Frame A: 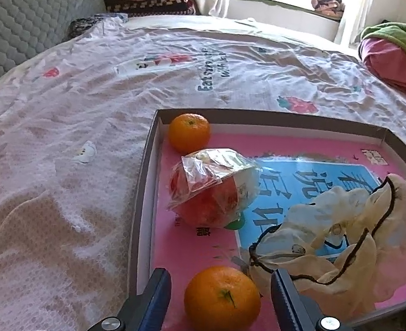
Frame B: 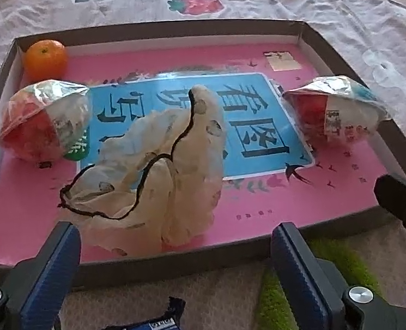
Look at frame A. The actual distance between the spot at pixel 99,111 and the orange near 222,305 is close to 27.3 centimetres.
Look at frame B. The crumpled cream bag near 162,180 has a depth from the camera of 16.2 centimetres.
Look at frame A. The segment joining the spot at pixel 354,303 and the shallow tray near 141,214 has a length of 13.6 centimetres.
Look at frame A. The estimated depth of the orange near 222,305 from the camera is 10.3 centimetres.
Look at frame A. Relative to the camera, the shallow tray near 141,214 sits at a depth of 15.7 centimetres.
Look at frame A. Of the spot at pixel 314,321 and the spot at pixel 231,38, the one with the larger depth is the spot at pixel 231,38.
